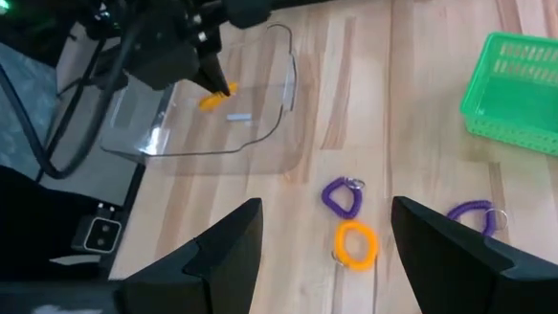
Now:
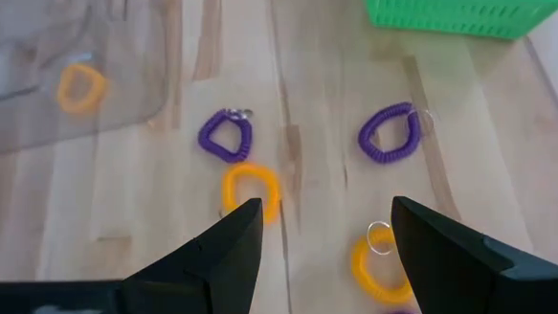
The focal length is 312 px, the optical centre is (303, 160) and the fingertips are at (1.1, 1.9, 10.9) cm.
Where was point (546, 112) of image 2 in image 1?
out of view
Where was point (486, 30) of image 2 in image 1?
out of view
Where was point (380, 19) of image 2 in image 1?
[475, 130]
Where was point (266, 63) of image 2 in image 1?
[379, 146]
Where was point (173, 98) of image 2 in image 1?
[305, 156]
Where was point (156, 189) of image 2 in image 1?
[286, 226]
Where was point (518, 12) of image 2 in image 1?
out of view
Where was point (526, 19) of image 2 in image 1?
out of view
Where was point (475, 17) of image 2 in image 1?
[555, 146]
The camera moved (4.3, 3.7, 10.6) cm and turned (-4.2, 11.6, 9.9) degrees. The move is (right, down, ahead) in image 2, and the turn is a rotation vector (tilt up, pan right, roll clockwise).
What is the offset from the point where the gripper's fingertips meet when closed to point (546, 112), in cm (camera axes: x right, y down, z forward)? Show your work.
Same point in image 1: out of view, so can't triangulate
Depth by eye ≈ 23.8 cm
Right of the camera ≈ 18.9 cm
Down from the camera ≈ -3.7 cm
From the fingertips = (right, down, depth) - fingertips = (18.9, -3.7, 23.8) - (1.1, 1.9, 10.9) = (17.8, -5.6, 12.9) cm
Is that point where the fingertips would close? no
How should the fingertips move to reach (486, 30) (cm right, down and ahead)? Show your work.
Same point in image 1: out of view, so can't triangulate
Depth by eye ≈ 25.4 cm
Right of the camera ≈ 15.1 cm
Down from the camera ≈ -10.8 cm
From the fingertips = (right, down, depth) - fingertips = (15.1, -10.8, 25.4) - (1.1, 1.9, 10.9) = (14.0, -12.7, 14.5) cm
Is that point where the fingertips would close? no
